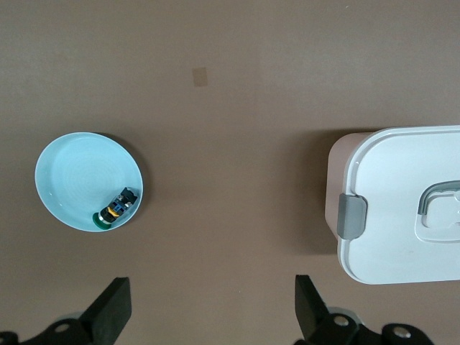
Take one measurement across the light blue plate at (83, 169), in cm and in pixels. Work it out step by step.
Real size ≈ 18.7 cm
Edges: (50, 143), (127, 220)
Size in the image = √((127 - 50)² + (220 - 143)²) = 109 px
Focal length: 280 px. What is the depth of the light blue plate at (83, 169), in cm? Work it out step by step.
Distance = focal length × real size / size in the image = 280 × 18.7 / 109 = 48.0 cm
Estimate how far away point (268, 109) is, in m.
0.490
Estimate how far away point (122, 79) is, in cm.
46.5
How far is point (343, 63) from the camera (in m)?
0.473
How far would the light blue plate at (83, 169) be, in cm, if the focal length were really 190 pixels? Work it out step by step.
Distance = focal length × real size / size in the image = 190 × 18.7 / 109 = 32.6 cm
